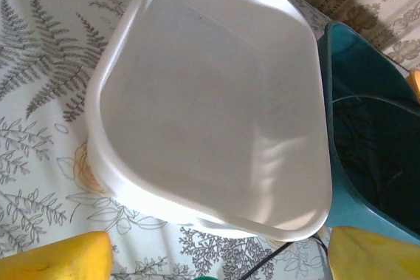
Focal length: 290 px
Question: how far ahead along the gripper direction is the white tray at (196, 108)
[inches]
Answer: Approx. 6.5in.

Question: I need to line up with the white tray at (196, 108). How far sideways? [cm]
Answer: 1.8cm to the left to line up with the white tray at (196, 108).

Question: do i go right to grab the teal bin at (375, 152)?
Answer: yes

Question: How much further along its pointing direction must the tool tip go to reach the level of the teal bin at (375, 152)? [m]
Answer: Looks like 0.248m.

